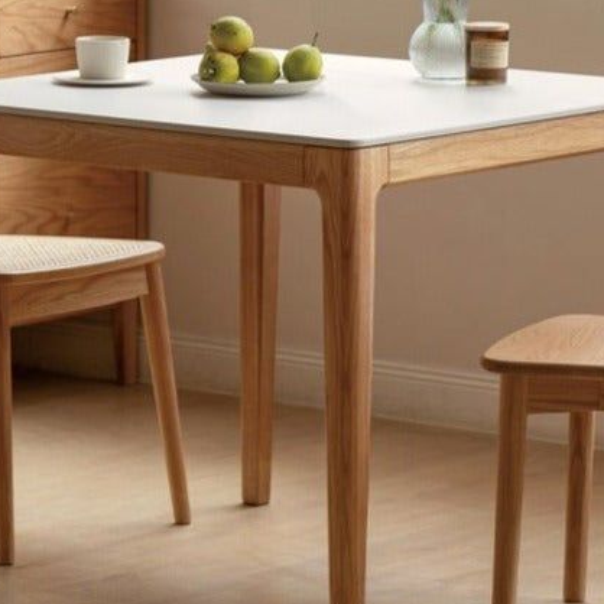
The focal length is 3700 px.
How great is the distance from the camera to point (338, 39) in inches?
268

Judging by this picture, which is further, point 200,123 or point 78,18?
point 78,18

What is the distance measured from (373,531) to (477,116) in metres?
1.11

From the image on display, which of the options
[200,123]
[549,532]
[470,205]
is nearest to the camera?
[200,123]

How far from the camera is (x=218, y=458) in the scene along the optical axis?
250 inches

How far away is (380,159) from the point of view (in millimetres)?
4440

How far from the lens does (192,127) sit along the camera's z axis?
457 cm

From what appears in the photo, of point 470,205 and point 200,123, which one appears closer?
point 200,123

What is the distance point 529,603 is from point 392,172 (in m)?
0.81

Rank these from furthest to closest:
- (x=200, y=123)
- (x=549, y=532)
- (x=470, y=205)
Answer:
1. (x=470, y=205)
2. (x=549, y=532)
3. (x=200, y=123)

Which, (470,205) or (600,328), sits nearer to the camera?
(600,328)

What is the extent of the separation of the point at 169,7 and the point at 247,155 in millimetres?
2676

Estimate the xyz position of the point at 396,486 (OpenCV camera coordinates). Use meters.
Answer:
(0.15, 0.30, 6.06)

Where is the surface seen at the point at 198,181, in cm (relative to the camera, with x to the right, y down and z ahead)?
(-20, -23, 720)

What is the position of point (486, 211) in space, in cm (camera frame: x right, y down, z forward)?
(33, -16, 662)

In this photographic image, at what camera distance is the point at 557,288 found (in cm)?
655

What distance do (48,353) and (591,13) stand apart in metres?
1.61

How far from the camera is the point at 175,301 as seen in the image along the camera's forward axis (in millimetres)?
7299

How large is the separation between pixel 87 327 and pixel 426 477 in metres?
1.43

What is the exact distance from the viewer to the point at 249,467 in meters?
5.85

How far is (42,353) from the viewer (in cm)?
750

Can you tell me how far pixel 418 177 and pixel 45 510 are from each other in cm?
146

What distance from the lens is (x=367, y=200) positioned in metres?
4.42
